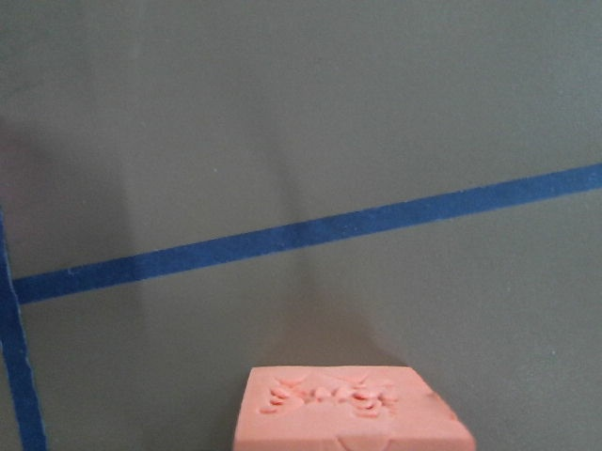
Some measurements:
Camera distance of the point at (390, 194)? (in inches) Digits only.
6.7
Please determine whether the point at (235, 103) is closer to the camera than the point at (398, 399).
no
Give me the direct distance from the point at (235, 103) to the point at (398, 399). (in inches) Digits only.
4.7
Kindly provide the distance between the point at (390, 194) and the point at (162, 124). (in inches) Digits only.
3.6
What's the distance from my viewpoint to the point at (162, 124)? (in inches) Digits only.
6.5
Depth reading at the point at (519, 126)? (in inches) Digits only.
6.7
Need depth of the point at (419, 61) from the camera. (in inches) Digits only.
6.7
Is the point at (400, 356) more than 3 inches from where the picture was taken?
yes
